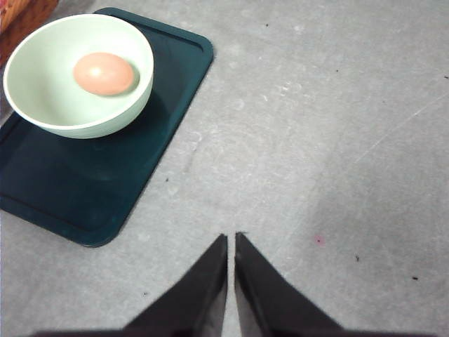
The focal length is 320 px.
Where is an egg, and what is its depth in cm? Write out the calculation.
Location: (100, 73)
Edge pixels: (73, 73), (133, 73)
Span in the image = 133 − 73 = 60 px
Real span ≈ 5.8 cm
Distance = focal length × real span ÷ span in the image = 320 × 5.8 ÷ 60 = 30.9 cm
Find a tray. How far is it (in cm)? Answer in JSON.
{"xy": [75, 187], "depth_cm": 31.1}
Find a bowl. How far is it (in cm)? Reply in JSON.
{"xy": [43, 91], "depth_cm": 31.9}
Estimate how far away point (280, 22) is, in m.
0.411
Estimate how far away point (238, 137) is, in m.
0.343
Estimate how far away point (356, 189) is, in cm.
32.3
